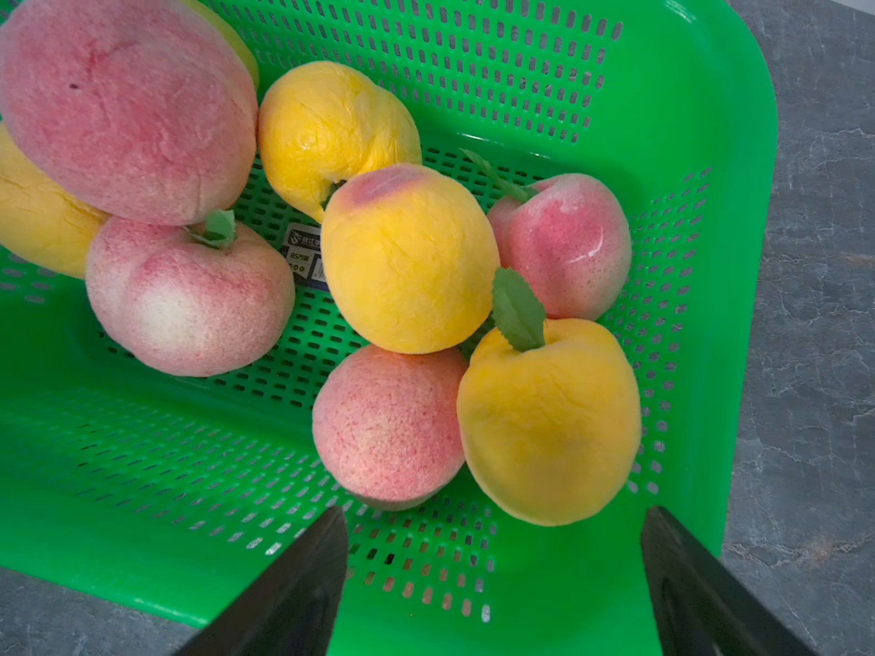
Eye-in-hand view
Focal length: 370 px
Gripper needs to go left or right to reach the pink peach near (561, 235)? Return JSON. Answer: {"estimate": "right"}
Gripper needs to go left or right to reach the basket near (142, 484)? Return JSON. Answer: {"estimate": "left"}
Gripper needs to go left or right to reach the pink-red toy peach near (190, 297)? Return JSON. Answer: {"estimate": "left"}
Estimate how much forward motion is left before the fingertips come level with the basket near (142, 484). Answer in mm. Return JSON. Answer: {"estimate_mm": 42}
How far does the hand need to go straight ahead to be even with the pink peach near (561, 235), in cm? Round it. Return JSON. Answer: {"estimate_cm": 9}
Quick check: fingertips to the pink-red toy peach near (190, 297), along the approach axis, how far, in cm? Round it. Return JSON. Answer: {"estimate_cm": 8}
